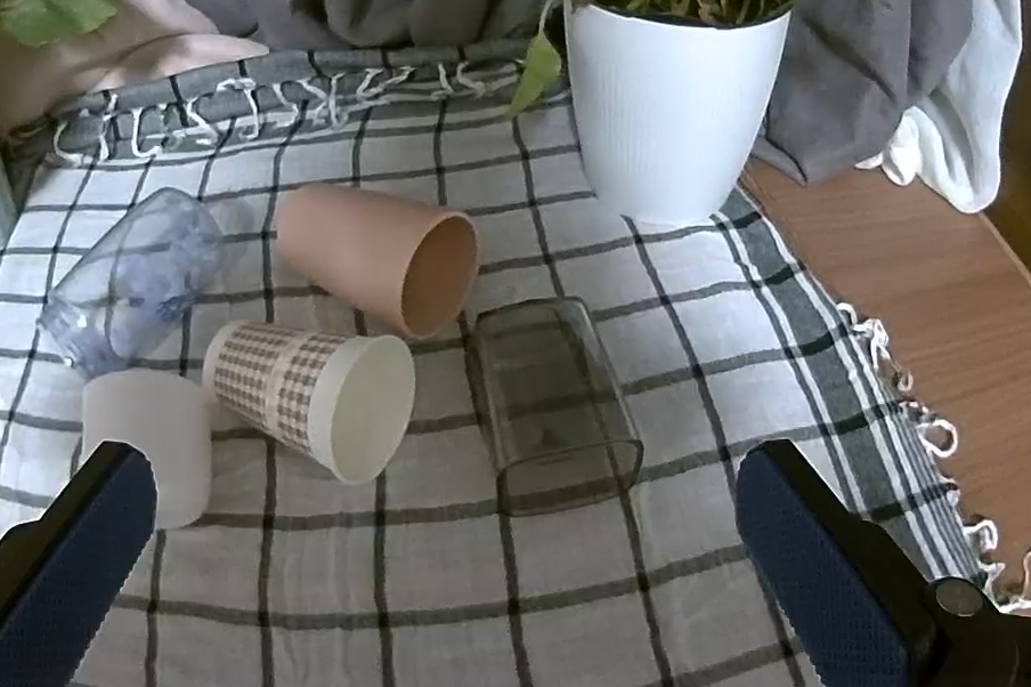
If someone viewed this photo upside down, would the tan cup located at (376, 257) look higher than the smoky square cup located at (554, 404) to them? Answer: No
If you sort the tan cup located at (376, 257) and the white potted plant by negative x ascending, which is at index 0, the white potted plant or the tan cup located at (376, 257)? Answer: The white potted plant
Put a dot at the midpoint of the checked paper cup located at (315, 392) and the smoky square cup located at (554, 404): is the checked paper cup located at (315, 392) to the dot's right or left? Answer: Left
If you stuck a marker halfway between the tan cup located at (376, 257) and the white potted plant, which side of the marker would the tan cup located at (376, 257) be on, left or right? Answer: Left
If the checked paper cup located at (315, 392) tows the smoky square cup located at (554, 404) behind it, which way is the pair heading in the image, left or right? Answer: Left
